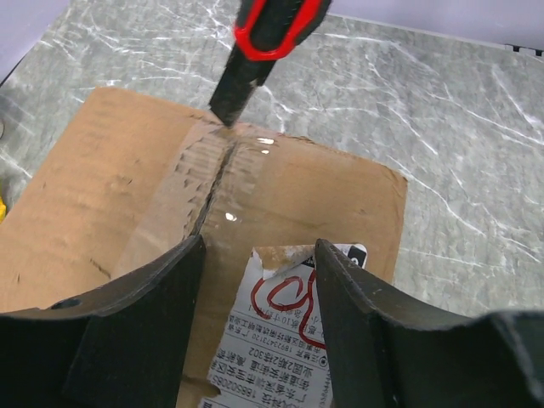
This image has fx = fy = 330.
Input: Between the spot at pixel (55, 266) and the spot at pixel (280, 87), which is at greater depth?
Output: The spot at pixel (280, 87) is deeper.
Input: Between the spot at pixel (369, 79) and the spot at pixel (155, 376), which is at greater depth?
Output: The spot at pixel (369, 79) is deeper.
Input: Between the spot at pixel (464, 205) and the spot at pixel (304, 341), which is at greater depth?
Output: The spot at pixel (464, 205) is deeper.
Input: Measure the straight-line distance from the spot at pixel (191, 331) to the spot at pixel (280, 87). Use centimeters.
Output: Roughly 35.7 cm.
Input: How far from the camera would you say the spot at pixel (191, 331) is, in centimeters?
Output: Approximately 14.0 cm.
